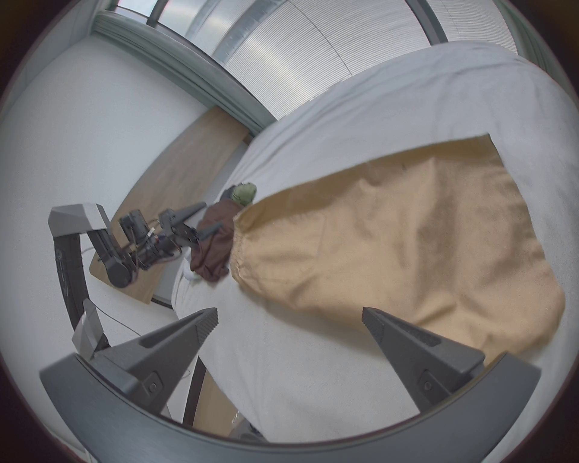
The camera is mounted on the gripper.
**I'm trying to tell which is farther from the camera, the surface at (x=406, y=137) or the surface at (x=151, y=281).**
surface at (x=151, y=281)

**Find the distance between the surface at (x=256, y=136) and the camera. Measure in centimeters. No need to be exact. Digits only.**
124

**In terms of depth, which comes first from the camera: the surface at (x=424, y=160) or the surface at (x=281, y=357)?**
surface at (x=424, y=160)

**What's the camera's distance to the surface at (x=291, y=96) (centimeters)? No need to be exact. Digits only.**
97

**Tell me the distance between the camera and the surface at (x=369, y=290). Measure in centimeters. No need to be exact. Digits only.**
12

